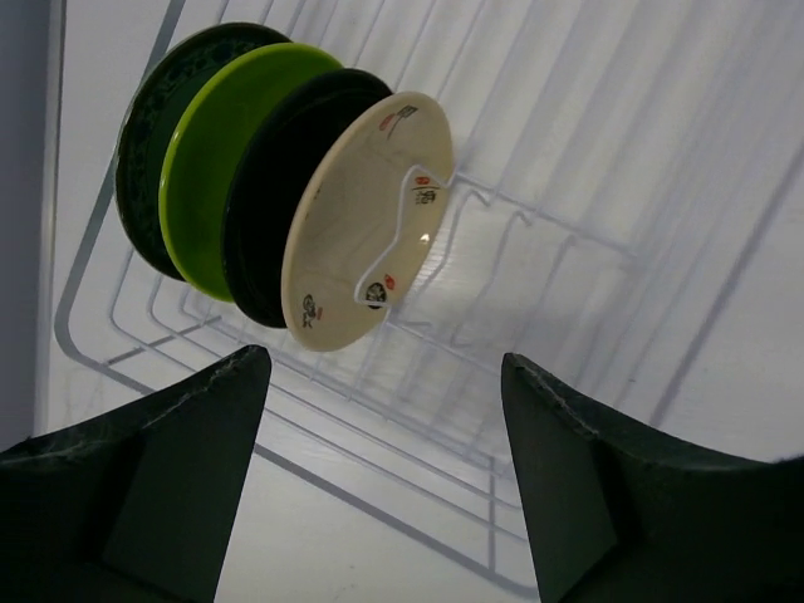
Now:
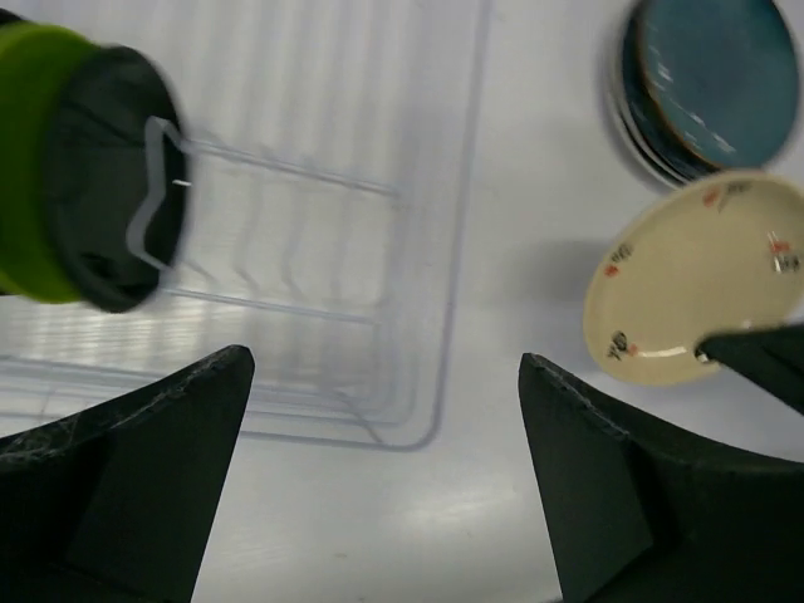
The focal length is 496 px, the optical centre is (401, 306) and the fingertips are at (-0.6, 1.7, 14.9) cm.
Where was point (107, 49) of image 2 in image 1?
[345, 69]
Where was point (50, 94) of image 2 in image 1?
[276, 104]
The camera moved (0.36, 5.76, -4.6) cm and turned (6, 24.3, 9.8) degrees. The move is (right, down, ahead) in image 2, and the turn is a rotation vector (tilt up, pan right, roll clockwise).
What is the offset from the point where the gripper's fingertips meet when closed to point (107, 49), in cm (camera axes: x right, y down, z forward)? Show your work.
In image 1: (345, 69)
Lens distortion: small
Without the rotation = (345, 69) rotated by (-6, -24.3, -9.8) degrees = (72, 130)
Parallax in y = 130 - 49 = 81 px
Pixels from centre = 130 - 306 = -176 px
Depth = (focal length * move down - pixels from centre * move ahead) / parallax = (496 * 5.76 - (-176) * (-4.6)) / 81 = (2856.96 - 809.6) / 81 = 2047.36 / 81 = 25.3 cm
Right of the camera ≈ -15.3 cm
Down from the camera ≈ -13.3 cm
Offset = (right, down, depth) - fingertips = (-15.3, -13.3, 25.3) - (-0.6, 1.7, 14.9) = (-14.7, -15.0, 10.4) cm
Between the fingers? no
